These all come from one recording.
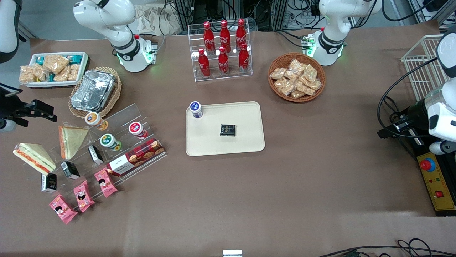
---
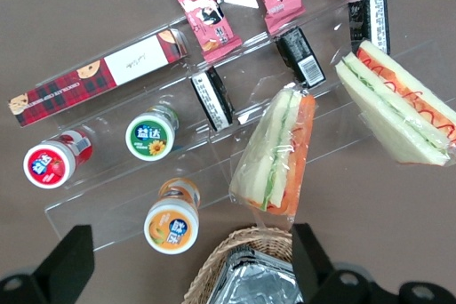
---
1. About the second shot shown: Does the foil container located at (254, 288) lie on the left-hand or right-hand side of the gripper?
Right.
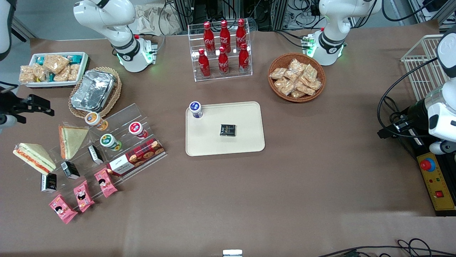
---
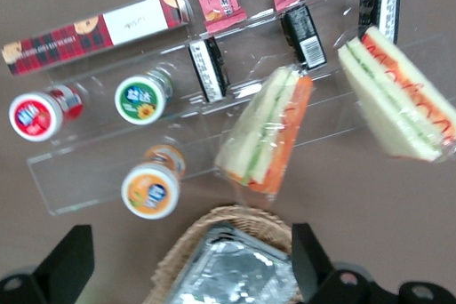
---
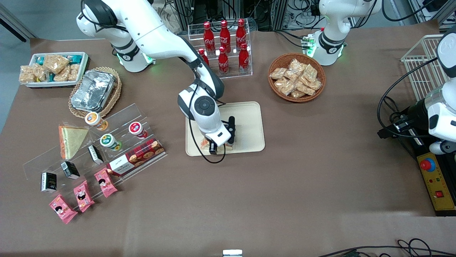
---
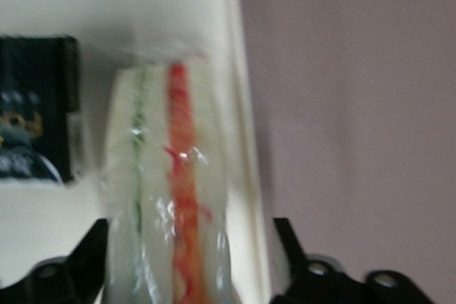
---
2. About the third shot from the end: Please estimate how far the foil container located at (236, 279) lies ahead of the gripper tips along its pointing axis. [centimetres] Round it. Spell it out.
Thirty-six centimetres.
